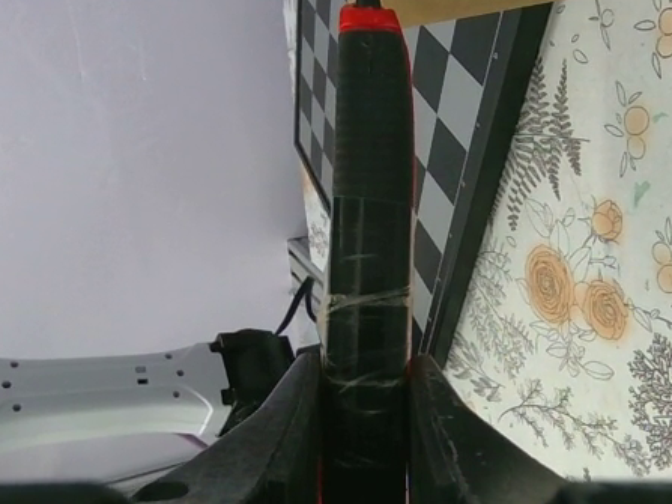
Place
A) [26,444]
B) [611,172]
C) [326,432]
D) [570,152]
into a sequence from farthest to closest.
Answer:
[26,444] → [570,152] → [611,172] → [326,432]

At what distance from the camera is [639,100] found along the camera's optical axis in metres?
0.240

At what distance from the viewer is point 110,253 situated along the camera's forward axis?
80.7cm

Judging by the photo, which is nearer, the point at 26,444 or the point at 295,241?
the point at 26,444

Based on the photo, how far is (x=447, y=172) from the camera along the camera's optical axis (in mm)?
353

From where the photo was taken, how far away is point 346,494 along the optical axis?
0.119 m

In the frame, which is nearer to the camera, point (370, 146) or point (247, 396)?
point (370, 146)

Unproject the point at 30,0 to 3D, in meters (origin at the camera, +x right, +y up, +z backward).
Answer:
(-0.323, 0.265, -0.717)

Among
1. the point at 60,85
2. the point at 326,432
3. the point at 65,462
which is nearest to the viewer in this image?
the point at 326,432

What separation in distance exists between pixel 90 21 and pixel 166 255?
278 mm

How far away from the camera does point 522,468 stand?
0.257ft

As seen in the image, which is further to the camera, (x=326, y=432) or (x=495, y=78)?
(x=495, y=78)

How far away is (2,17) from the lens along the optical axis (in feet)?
2.335

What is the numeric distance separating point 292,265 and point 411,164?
0.749 meters

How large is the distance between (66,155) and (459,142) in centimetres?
56.9

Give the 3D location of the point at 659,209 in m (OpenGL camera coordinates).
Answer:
(0.121, 0.016, -0.238)

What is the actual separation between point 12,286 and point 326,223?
0.390m

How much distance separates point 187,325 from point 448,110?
1.983 ft

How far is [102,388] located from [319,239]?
0.308 meters

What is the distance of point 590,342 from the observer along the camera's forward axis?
0.290 m

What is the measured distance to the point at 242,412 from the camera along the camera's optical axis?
520 mm

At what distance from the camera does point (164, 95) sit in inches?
30.77

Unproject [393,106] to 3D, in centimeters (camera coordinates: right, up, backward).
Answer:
(1.2, 3.0, -13.6)
